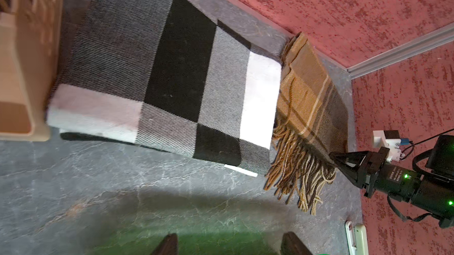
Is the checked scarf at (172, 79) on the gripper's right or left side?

For the checked scarf at (172, 79), it's left.

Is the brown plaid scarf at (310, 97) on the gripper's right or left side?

For the brown plaid scarf at (310, 97), it's right.

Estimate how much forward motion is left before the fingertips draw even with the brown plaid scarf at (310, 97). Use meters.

Around 0.353 meters to go.

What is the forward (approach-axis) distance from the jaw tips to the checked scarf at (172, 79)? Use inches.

Estimated 7.6 inches.

